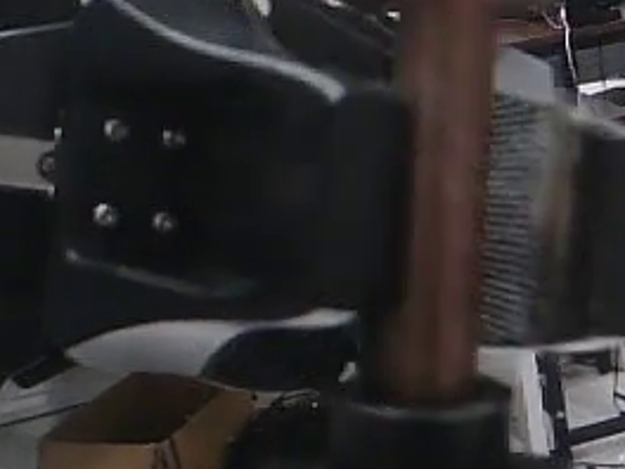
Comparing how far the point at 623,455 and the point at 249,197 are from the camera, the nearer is the point at 249,197.
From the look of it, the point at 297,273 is 12 cm from the camera.
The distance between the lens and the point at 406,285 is 11 cm.
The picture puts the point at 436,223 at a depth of 11 cm.
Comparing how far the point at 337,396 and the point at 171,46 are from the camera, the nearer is the point at 337,396.
